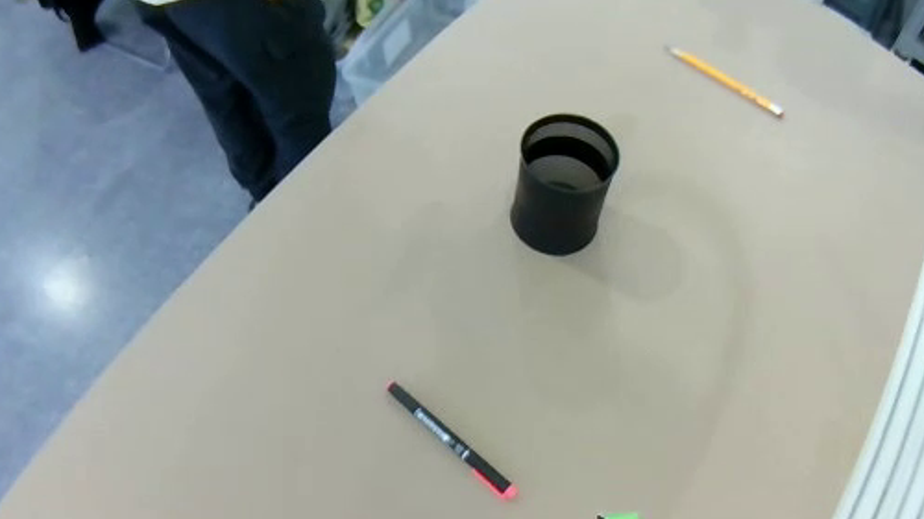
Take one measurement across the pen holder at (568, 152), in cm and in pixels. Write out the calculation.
True span ≈ 7.4 cm
Edge pixels: (517, 178), (607, 191)
Span in pixels = sqrt((607 - 517)^2 + (191 - 178)^2) = 91 px
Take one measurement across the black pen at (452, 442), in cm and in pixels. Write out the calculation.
True span ≈ 13.6 cm
Edge pixels: (389, 384), (513, 497)
Span in pixels = sqrt((513 - 389)^2 + (497 - 384)^2) = 168 px
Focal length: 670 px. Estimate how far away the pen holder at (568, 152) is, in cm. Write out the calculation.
Distance = focal length * true span / span in pixels = 670 * 7.4 / 91 = 54.5 cm
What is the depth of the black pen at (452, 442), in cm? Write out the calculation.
Distance = focal length * true span / span in pixels = 670 * 13.6 / 168 = 54.2 cm
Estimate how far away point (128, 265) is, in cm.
173.6
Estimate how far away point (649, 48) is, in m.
0.693
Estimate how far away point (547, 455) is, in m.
0.529
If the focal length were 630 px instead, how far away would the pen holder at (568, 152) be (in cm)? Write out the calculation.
Distance = focal length * true span / span in pixels = 630 * 7.4 / 91 = 51.2 cm
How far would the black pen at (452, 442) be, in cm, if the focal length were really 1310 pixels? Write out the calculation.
Distance = focal length * true span / span in pixels = 1310 * 13.6 / 168 = 106.0 cm
